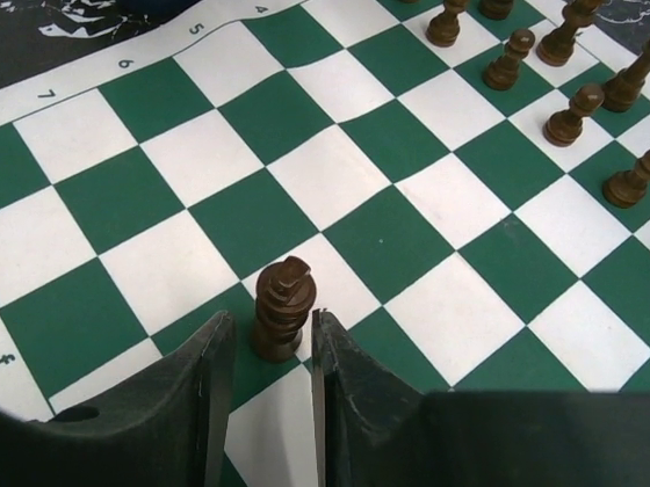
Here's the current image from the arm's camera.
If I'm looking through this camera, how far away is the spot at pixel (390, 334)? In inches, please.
7.1in

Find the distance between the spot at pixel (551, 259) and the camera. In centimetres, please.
20.5cm

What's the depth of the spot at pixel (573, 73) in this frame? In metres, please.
0.261m

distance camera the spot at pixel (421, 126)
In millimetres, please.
229mm

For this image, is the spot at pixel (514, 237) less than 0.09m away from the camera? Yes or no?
no

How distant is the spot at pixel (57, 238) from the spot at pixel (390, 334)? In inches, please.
4.9in

